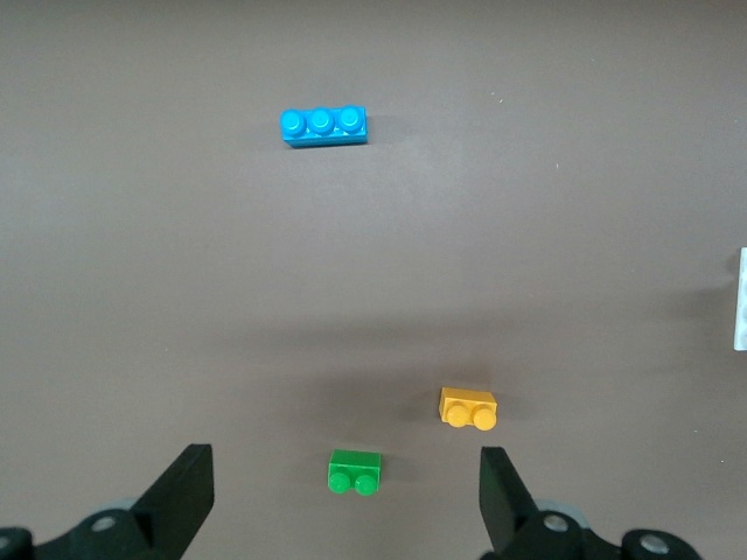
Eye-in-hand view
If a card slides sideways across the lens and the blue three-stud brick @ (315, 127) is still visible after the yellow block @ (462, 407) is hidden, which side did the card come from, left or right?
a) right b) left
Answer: a
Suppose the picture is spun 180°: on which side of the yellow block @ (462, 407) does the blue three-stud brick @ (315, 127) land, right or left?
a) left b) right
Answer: b
